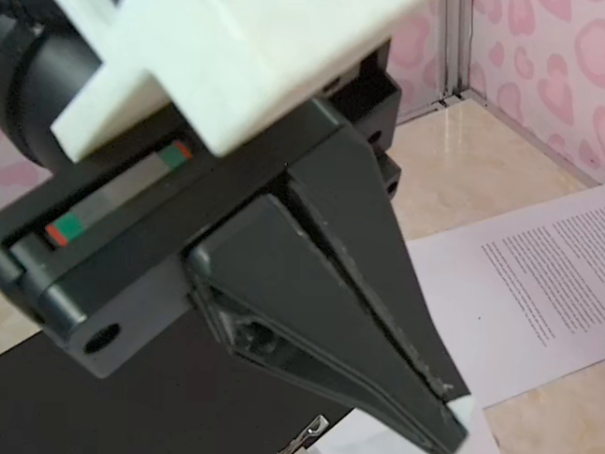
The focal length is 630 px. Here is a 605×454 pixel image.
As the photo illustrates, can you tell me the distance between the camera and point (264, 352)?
0.178 metres

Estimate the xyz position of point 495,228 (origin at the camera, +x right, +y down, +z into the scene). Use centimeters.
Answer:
(21.2, 0.2, 66.9)

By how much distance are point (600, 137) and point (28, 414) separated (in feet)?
2.075

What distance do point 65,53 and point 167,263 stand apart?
0.054 meters

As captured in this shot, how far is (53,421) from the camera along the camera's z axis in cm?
58.2

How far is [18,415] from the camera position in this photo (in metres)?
0.594

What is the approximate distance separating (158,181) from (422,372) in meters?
0.068

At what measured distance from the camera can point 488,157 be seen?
76.5 centimetres

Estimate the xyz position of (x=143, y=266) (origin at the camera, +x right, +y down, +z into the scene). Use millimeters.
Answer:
(-28, 8, 135)

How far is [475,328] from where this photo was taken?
57.7 cm

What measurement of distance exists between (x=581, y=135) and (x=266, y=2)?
0.747 metres

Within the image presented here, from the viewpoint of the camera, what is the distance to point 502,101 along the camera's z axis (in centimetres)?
86.1

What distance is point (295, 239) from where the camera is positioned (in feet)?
0.461

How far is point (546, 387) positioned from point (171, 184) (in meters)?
0.466

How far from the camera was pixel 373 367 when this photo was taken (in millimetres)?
140

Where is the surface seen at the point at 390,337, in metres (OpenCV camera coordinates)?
(0.021, 0.024, 0.146)

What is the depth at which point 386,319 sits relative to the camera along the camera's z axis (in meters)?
0.144

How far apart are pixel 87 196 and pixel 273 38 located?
7.6 cm
